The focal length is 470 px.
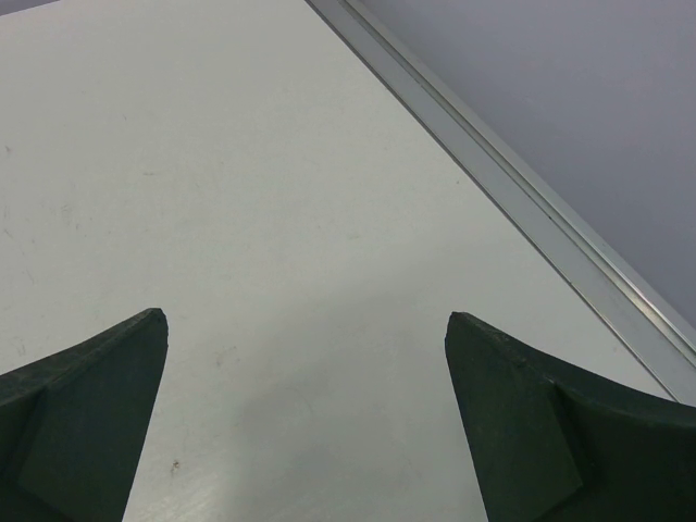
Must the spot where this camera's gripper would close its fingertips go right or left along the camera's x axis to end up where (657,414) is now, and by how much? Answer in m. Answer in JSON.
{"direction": "right", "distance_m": 0.058}

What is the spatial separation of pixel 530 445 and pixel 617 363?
178mm

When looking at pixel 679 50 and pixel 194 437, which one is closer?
pixel 194 437

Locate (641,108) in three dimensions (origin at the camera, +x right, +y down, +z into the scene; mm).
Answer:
(164, -86, 273)

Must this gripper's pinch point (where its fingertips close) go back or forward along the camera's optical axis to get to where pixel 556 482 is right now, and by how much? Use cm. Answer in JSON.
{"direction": "back", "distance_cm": 6.3}

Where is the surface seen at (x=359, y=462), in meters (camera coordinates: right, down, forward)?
(0.005, 0.090, 0.211)

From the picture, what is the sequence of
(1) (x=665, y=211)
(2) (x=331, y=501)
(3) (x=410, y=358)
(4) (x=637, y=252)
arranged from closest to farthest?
(2) (x=331, y=501) → (3) (x=410, y=358) → (1) (x=665, y=211) → (4) (x=637, y=252)

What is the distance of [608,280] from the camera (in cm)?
29.1

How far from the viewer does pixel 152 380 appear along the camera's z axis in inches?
5.17

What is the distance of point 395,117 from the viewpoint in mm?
333

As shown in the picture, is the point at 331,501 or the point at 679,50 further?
the point at 679,50

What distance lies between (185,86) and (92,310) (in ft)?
0.611

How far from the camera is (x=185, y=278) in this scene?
25.6cm

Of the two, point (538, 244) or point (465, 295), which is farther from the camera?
point (538, 244)

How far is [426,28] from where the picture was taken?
40.3cm

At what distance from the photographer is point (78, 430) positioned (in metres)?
0.089

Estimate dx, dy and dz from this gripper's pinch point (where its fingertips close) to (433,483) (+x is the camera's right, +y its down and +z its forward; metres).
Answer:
(0.050, 0.079, 0.060)

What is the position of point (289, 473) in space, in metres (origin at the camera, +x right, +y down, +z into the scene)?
(-0.026, 0.094, 0.207)

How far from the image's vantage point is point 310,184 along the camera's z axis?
0.298 meters

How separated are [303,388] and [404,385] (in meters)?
0.049

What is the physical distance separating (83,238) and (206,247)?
74 millimetres

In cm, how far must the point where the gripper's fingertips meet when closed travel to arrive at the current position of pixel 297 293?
10.8

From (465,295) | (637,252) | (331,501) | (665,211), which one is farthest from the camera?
(637,252)

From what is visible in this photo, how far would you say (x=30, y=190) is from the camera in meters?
0.284

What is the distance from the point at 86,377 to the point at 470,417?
96 millimetres

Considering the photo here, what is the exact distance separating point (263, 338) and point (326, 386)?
0.041 meters

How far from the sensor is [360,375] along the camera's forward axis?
0.233 metres
